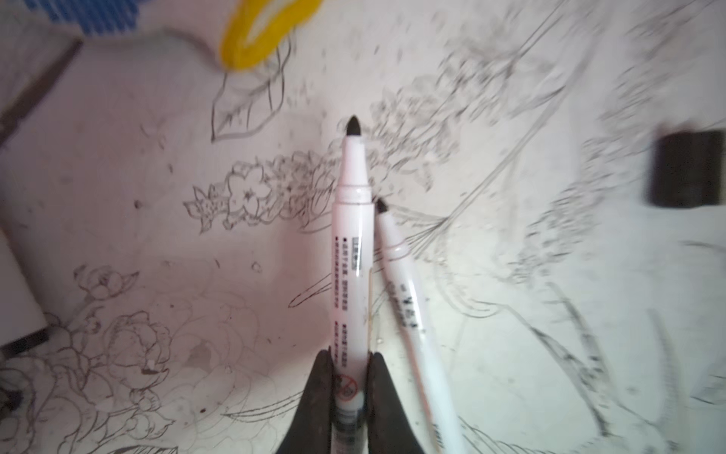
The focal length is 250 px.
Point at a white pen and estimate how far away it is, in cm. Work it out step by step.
Pixel: (404, 287)
Edges: (401, 331), (430, 322)
Size in pixels = √((430 − 401)² + (331 − 322)²) = 30 px
Actual size ≈ 1.3 cm
Distance from the camera = focal length × actual size / size in pixels = 250 × 1.3 / 30 = 10.8 cm
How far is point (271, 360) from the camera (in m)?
0.117
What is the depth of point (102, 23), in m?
0.097
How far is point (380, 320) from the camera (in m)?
0.121
